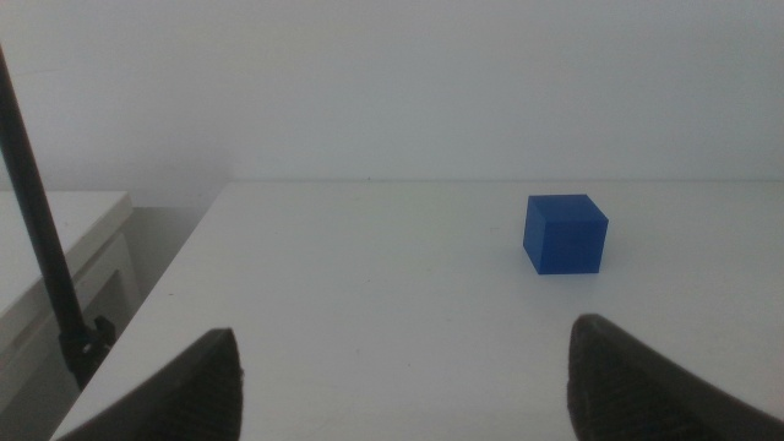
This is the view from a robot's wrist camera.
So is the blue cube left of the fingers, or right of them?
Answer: right
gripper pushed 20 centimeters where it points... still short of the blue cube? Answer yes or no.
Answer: yes
